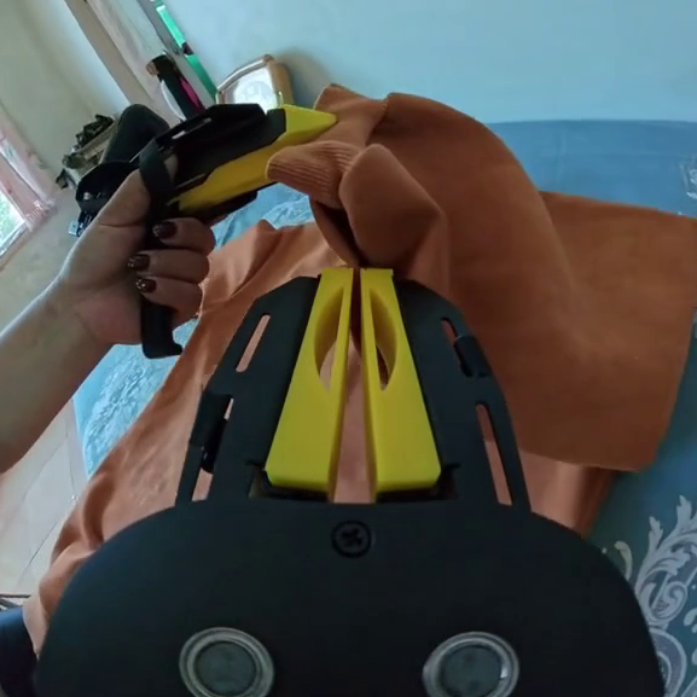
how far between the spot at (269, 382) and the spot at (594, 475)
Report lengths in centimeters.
30.4
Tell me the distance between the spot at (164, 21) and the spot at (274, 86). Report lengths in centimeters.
81.1
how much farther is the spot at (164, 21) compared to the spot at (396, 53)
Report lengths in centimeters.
24.3
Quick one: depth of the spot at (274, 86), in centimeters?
84.8
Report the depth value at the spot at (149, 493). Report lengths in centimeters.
47.8
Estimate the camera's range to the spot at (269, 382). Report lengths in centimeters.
8.0
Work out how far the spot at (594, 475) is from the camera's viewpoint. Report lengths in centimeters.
24.4
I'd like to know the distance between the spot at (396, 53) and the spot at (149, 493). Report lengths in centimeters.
109.2
